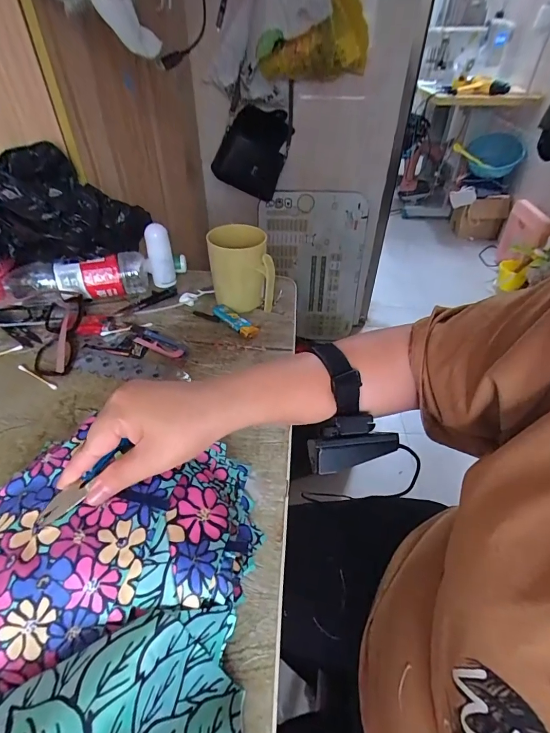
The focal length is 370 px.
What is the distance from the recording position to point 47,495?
26.8 centimetres

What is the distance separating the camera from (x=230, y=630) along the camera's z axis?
25.1cm

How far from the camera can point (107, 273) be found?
552 mm

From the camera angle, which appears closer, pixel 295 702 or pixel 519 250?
pixel 295 702

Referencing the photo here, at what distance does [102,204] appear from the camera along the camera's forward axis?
0.53 meters

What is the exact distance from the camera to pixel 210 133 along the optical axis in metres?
1.20

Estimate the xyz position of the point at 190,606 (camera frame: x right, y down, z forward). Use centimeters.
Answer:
(-5.3, 15.1, 23.5)

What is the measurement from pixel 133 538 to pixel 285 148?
1.26 meters

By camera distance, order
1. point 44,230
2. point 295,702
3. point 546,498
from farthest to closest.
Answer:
point 295,702 > point 44,230 > point 546,498

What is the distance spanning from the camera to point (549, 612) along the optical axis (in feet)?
0.52

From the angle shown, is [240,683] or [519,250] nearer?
[240,683]

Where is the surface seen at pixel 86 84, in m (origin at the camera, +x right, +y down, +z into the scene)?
(-0.272, -0.408, 0.539)

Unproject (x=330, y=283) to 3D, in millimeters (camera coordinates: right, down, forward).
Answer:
(223, -336, 1506)

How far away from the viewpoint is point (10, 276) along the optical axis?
542 millimetres

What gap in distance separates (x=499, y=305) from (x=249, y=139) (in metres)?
1.05

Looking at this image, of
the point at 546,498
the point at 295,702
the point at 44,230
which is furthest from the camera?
the point at 295,702

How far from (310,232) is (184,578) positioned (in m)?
1.32

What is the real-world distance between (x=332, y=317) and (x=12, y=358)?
4.117ft

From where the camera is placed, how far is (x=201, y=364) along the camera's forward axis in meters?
0.48

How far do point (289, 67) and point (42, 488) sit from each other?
3.908 ft

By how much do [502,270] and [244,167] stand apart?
1.57 meters

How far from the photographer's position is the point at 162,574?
0.23 m

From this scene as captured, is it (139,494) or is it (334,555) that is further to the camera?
(334,555)
